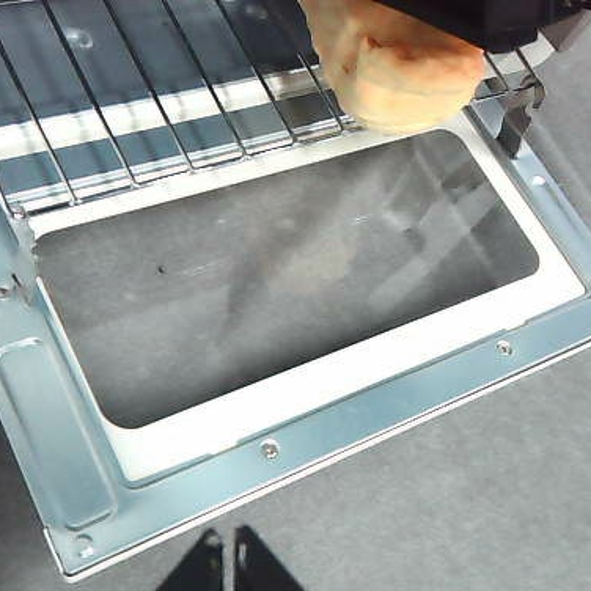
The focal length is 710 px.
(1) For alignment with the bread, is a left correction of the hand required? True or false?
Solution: false
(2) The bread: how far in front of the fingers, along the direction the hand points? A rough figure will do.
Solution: Estimated 17 cm.
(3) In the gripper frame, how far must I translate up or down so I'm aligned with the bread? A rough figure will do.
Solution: Target offset 8 cm up.
